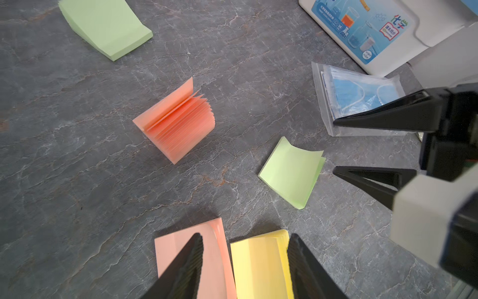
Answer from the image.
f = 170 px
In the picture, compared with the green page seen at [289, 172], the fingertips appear lower.
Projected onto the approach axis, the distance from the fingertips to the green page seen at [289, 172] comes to 5.9 in.
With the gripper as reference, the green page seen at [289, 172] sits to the right.
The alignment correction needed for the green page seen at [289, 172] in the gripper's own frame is 2.8 in right and 2.3 in down.
